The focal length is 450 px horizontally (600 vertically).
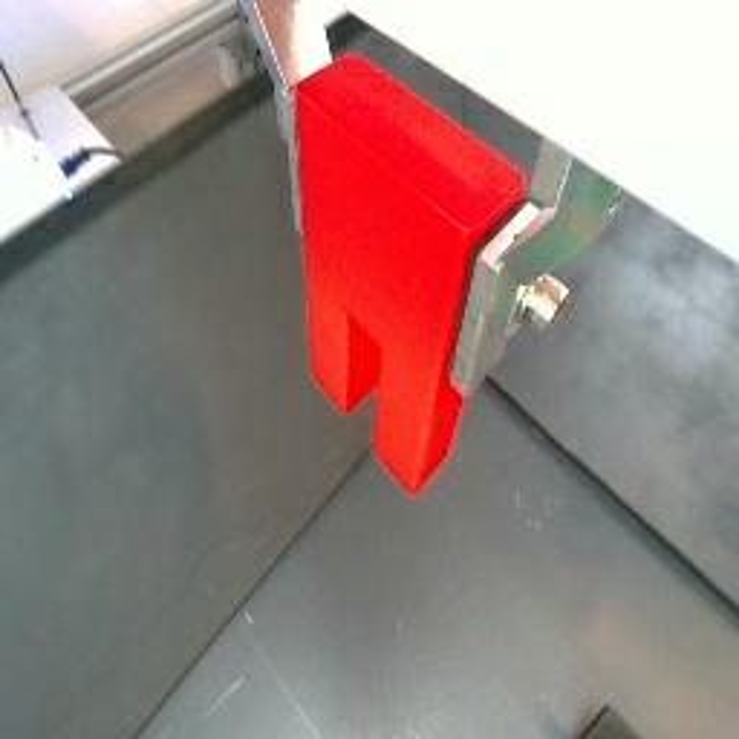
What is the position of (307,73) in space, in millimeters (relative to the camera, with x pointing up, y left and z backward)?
(70, 17, -141)

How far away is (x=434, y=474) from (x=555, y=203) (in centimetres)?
29.6

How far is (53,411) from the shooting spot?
251 millimetres

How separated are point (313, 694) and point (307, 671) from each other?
0.012 m

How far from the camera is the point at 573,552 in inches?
13.71

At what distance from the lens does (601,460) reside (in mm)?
362

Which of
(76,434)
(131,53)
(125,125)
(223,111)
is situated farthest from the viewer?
(125,125)

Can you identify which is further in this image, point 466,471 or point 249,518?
point 466,471

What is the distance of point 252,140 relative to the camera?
30.5 centimetres

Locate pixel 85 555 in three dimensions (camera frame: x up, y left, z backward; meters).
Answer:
(-0.081, 0.163, -0.265)

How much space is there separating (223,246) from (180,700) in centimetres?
23.0

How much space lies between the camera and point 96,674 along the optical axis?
0.892ft

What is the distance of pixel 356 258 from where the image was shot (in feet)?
0.467

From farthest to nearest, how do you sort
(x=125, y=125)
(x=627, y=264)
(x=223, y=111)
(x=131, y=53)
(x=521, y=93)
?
1. (x=125, y=125)
2. (x=131, y=53)
3. (x=627, y=264)
4. (x=223, y=111)
5. (x=521, y=93)

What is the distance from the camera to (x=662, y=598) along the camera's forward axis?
13.19 inches

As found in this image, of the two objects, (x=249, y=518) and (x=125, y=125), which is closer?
(x=249, y=518)

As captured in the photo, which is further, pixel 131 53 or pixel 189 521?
pixel 131 53

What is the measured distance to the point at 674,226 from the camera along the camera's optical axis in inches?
13.21

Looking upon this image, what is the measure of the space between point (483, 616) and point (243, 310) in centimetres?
23.7

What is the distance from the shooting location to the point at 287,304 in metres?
0.326

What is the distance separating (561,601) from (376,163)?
1.013ft

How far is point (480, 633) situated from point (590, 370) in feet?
0.587

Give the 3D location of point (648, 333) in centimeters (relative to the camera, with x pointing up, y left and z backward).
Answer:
(2.3, -22.1, -34.5)
